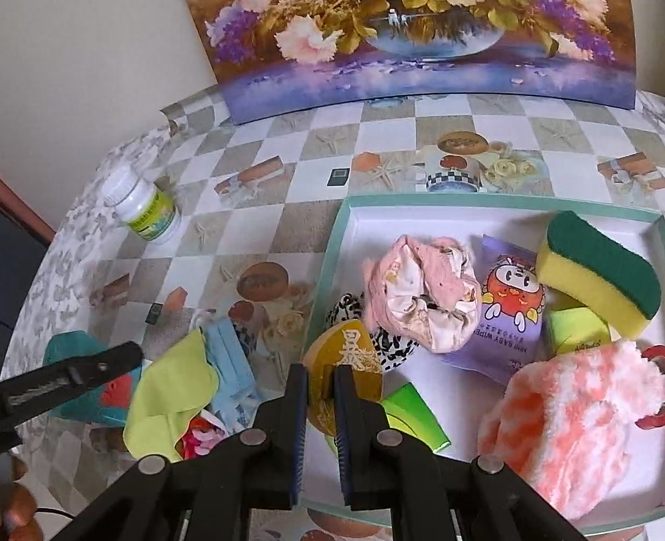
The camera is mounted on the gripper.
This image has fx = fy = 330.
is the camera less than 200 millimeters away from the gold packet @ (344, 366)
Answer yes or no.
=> yes
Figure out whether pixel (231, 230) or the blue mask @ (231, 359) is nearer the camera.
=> the blue mask @ (231, 359)
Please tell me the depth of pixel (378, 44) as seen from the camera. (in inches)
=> approx. 13.2 inches
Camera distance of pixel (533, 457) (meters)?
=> approx. 0.114 meters
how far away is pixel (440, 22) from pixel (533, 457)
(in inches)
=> approx. 16.6 inches
